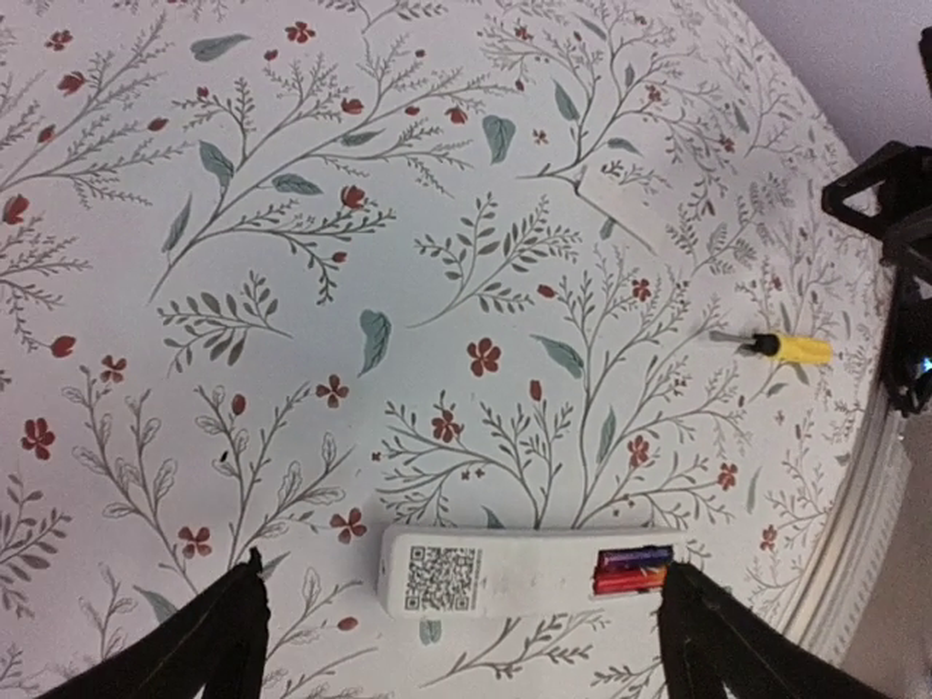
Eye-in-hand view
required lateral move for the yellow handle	right
